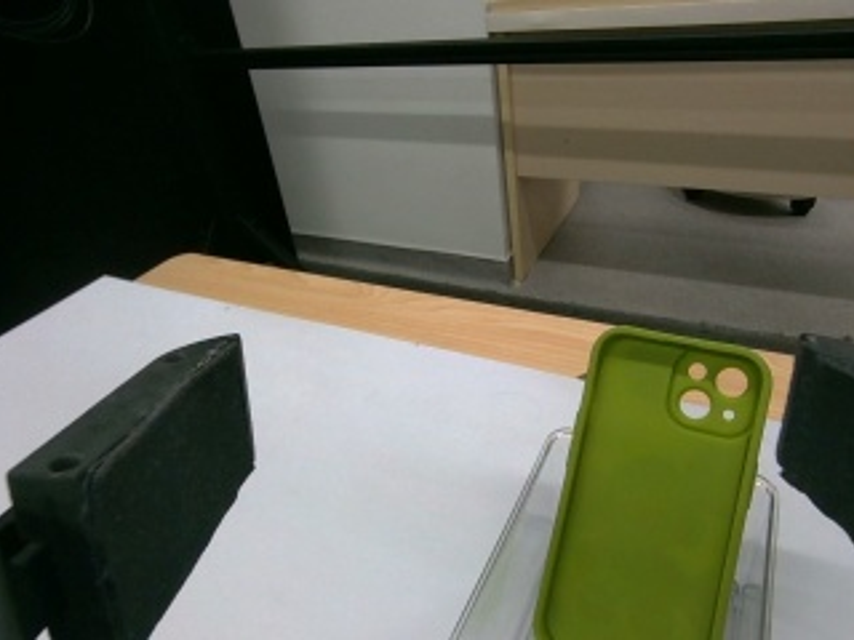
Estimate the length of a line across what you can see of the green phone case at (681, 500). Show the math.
Physical span ≈ 7.4 cm
Edge pixels: (567, 477), (745, 513)
Span in the image = √((745 - 567)² + (513 - 477)²) = 182 px
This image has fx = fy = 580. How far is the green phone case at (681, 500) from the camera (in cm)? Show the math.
Depth = focal length × physical span / span in the image = 580 × 7.4 / 182 = 23.6 cm
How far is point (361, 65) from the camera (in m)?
1.161
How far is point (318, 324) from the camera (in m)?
0.512
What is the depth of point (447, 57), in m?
1.066
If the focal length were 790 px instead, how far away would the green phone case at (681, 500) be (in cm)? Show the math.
Depth = focal length × physical span / span in the image = 790 × 7.4 / 182 = 32.1 cm
